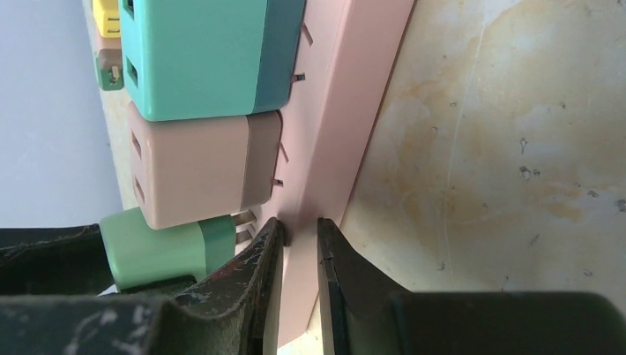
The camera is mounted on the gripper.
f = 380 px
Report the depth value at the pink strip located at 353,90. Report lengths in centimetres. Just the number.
11.6

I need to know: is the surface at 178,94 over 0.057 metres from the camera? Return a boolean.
True

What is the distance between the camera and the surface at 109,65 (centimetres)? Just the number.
44.2

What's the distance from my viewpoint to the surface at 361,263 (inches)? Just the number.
3.8

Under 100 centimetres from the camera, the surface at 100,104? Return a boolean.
True

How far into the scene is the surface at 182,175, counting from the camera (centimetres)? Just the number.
12.4

